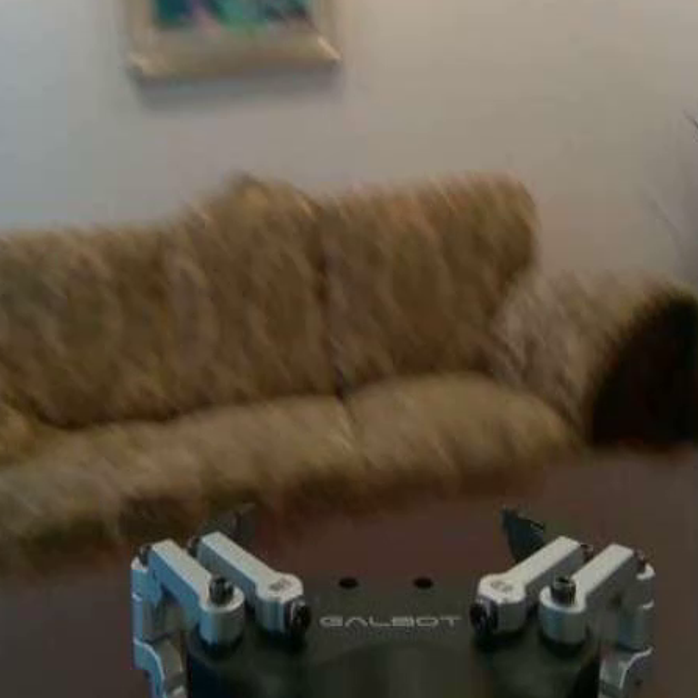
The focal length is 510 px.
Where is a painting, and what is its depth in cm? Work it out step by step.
Pixel: (197, 22)
Edge pixels: (129, 23), (331, 23)
Span in pixels = 331 - 129 = 202 px
Physical span ~ 74.0 cm
Depth = focal length * physical span / span in pixels = 510 * 74.0 / 202 = 186.8 cm
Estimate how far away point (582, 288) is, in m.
1.335
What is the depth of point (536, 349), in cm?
142.1
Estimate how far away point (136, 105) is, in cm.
189.4
